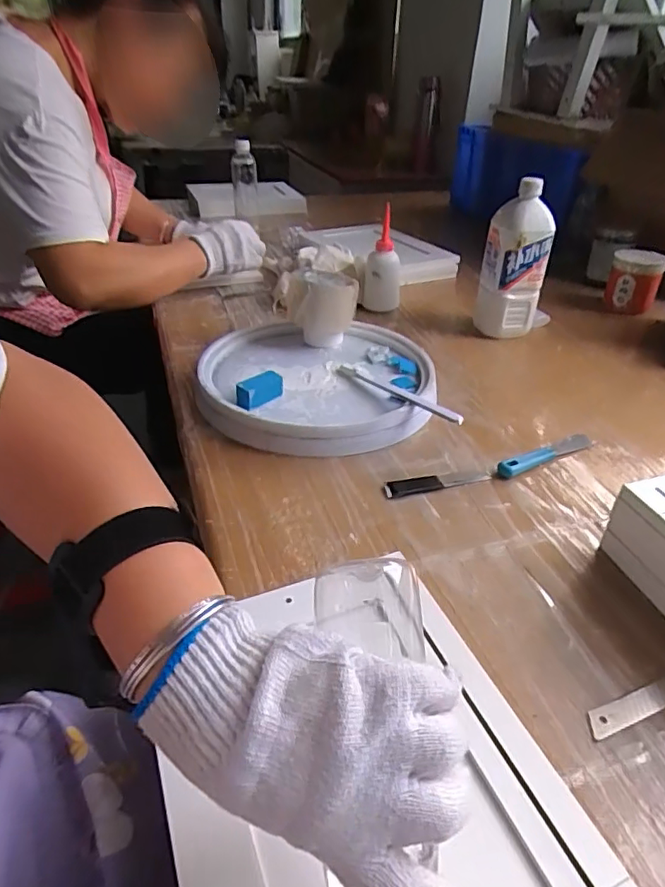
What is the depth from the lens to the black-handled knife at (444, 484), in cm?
57.2
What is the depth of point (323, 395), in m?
0.686
